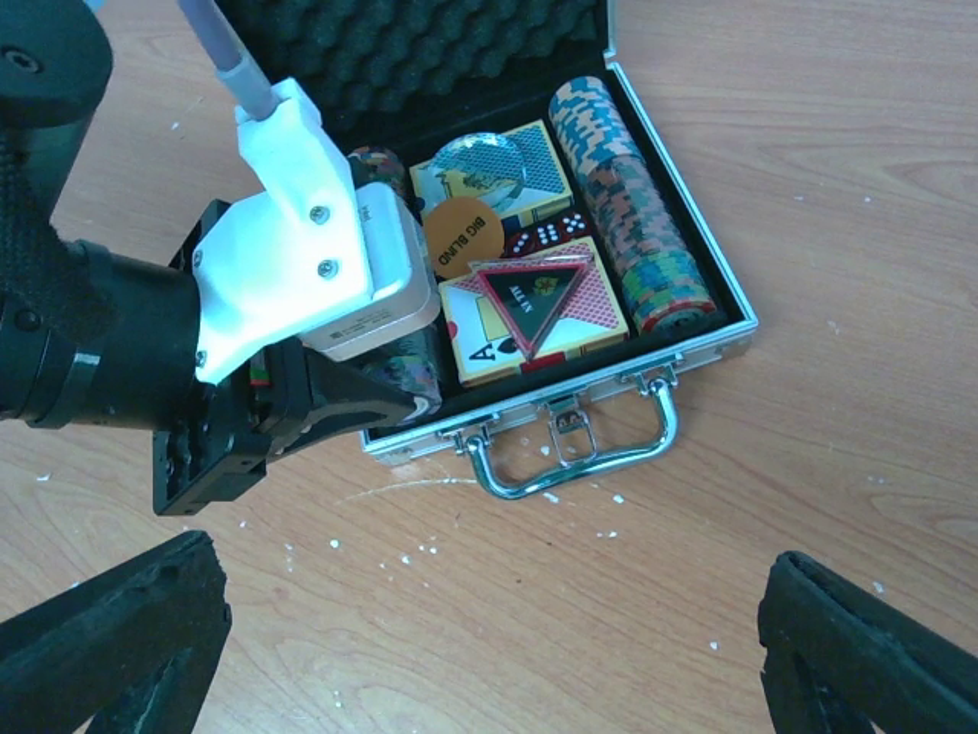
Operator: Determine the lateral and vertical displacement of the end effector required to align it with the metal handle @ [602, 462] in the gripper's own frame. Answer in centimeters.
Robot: In the gripper frame, pointing the fingers straight at the metal handle @ [602, 462] calls for a shift of 5.3 cm right and 10.7 cm down.
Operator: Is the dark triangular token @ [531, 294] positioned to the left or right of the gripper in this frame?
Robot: I'm going with right.
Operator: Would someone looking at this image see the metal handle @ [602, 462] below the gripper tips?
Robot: No.
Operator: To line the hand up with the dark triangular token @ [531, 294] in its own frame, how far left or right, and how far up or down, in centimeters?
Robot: The gripper should go 1.8 cm right and 4.2 cm down.
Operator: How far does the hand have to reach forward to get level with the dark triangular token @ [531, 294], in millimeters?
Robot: Around 231 mm forward.
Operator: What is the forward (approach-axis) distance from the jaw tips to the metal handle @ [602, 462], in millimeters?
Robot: 170 mm or so.
